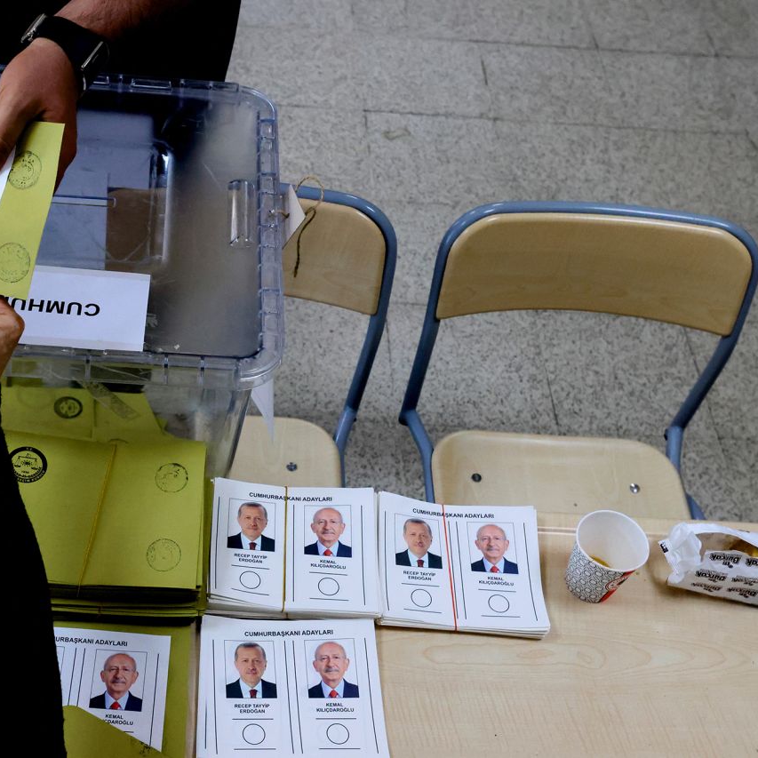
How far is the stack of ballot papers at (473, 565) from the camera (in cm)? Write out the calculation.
Edge pixels: (378, 565), (540, 565)
True span ≈ 19.6 cm
Apparent span = 540 - 378 = 162 px
Focal length ≈ 900 px
Distance from the camera = focal length × true span / apparent span = 900 × 19.6 / 162 = 108.9 cm
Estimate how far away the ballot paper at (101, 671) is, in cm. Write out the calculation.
Edge pixels: (153, 634), (154, 750)
True span ≈ 12.2 cm
Apparent span = √((154 - 153)² + (750 - 634)²) = 116 px
Distance from the camera = focal length × true span / apparent span = 900 × 12.2 / 116 = 94.7 cm
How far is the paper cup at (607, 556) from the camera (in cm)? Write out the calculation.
Edge pixels: (602, 509), (602, 602)
True span ≈ 11.1 cm
Apparent span = 602 - 509 = 93 px
Distance from the camera = focal length × true span / apparent span = 900 × 11.1 / 93 = 107.4 cm
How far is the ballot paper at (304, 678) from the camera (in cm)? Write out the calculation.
Edge pixels: (198, 688), (381, 688)
True span ≈ 20.0 cm
Apparent span = 381 - 198 = 183 px
Distance from the camera = focal length × true span / apparent span = 900 × 20.0 / 183 = 98.4 cm
